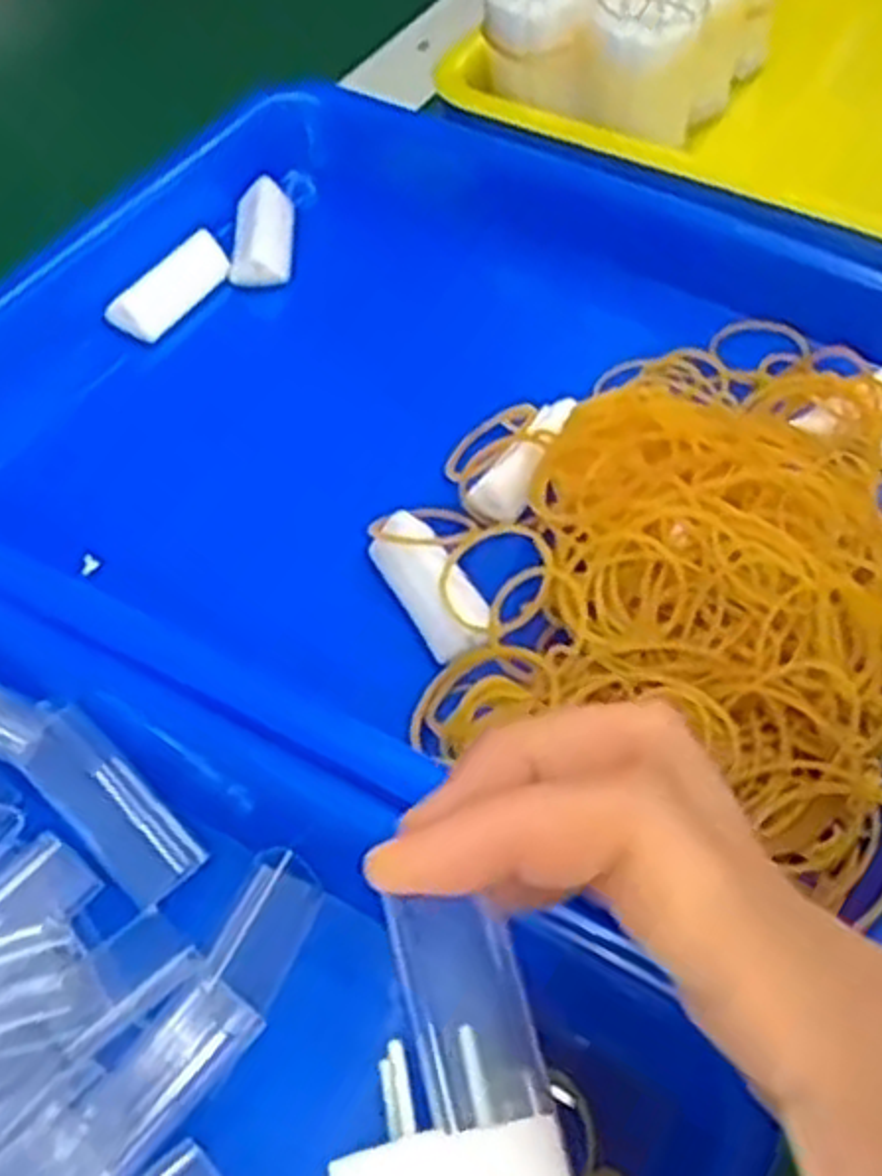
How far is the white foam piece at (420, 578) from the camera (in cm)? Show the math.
Endpoints: (385, 516), (470, 648)
Real span ≈ 4.4 cm
Span in pixels = √((470 − 385)² + (648 − 516)²) = 157 px
Focal length ≈ 1200 px
Distance = focal length × real span / span in pixels = 1200 × 4.4 / 157 = 33.6 cm
